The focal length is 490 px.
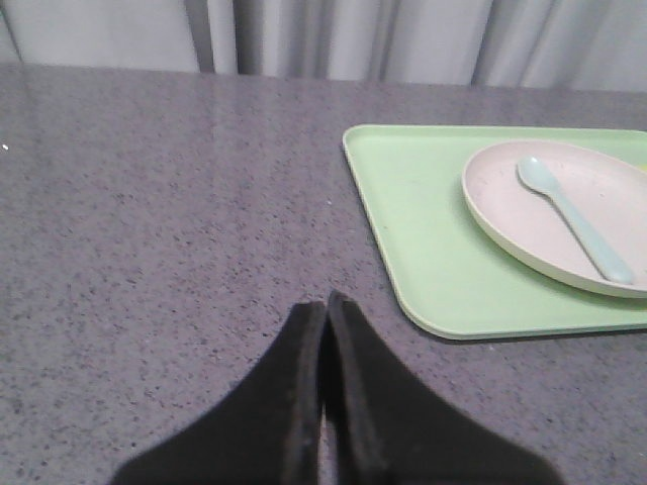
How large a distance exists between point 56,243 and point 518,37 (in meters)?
0.568

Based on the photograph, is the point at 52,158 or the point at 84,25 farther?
the point at 84,25

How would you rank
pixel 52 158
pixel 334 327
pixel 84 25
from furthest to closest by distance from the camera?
pixel 84 25 → pixel 52 158 → pixel 334 327

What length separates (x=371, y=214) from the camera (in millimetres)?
395

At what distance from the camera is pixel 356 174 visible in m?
0.438

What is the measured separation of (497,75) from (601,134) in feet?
0.521

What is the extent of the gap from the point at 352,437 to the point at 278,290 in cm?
27.3

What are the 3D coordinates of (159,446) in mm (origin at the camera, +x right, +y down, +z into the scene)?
(-21, 29, 63)

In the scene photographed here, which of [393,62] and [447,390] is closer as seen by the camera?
[447,390]

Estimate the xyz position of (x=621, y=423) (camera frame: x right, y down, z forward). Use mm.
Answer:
(170, 117, 286)

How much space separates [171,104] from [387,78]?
0.280m

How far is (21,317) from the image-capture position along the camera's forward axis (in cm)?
30.2

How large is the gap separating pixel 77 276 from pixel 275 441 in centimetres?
31.1

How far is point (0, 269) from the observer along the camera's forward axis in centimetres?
33.0

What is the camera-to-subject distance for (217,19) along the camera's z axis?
1.871ft

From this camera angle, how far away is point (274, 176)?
0.448 meters

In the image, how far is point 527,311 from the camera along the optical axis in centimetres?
34.5

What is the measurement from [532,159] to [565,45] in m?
0.266

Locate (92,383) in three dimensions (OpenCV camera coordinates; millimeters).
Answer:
(-127, 89, 273)

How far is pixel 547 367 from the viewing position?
31.3cm

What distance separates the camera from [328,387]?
0.347 ft

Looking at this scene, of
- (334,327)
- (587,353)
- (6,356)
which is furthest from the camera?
(587,353)

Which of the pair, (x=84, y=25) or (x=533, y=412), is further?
(x=84, y=25)
